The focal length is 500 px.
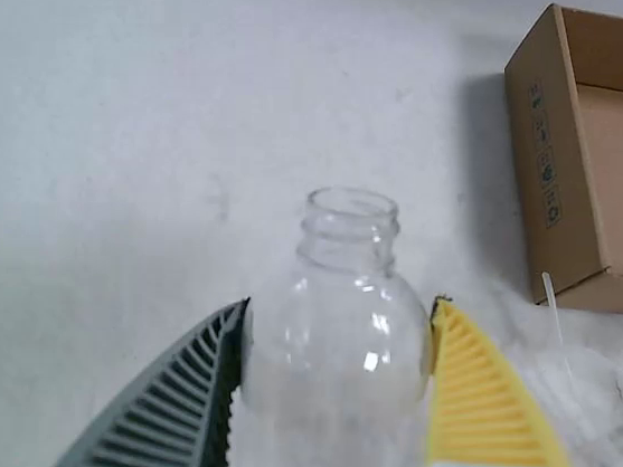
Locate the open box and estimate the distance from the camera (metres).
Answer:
(576, 160), 0.236 metres

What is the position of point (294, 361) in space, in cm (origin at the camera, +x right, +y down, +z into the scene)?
(-0.4, 3.0, 11.7)

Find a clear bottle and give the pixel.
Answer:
(343,337)

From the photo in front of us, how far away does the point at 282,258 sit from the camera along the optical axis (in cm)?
24.3

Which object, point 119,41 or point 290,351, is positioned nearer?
point 290,351

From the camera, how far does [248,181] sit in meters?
0.261

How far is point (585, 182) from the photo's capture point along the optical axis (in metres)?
0.228

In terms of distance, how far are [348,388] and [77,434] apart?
133 millimetres

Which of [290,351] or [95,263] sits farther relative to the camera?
[95,263]

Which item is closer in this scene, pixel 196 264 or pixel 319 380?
pixel 319 380

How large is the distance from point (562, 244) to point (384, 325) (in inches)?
6.02

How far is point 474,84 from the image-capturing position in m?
0.319

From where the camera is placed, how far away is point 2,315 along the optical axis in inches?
8.35

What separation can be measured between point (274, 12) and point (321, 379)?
273mm

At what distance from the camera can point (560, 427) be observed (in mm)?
223

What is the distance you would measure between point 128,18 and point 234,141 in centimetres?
10.9

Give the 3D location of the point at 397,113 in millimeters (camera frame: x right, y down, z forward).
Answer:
(51, -71, 298)

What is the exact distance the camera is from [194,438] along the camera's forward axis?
8.8cm

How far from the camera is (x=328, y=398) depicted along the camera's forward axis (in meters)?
0.117
